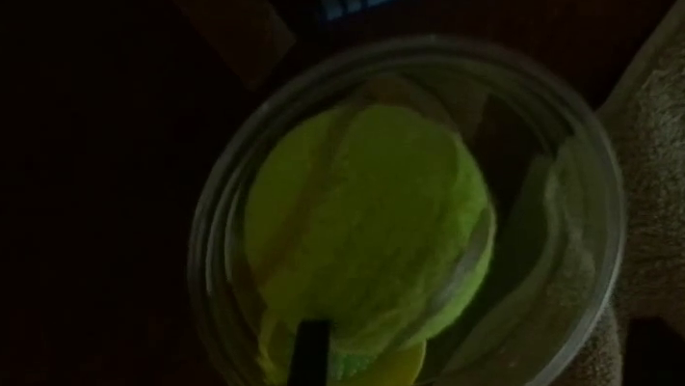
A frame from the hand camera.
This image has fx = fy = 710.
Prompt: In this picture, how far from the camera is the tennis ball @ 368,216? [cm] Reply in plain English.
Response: The depth is 15.8 cm.

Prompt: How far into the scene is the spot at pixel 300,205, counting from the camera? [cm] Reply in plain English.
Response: 16.2 cm or so.

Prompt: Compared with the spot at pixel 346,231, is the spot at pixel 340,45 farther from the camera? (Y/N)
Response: Y.

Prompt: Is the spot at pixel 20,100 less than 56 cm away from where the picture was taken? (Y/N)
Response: Y.

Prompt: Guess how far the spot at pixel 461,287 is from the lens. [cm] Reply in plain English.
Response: Close to 16.1 cm.

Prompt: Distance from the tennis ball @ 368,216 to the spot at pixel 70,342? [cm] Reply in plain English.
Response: Somewhere around 15.6 cm.

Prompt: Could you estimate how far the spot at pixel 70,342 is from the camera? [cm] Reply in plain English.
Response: The spot at pixel 70,342 sits about 26.0 cm away.

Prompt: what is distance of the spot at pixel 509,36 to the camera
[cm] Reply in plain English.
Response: I'd estimate 25.3 cm.

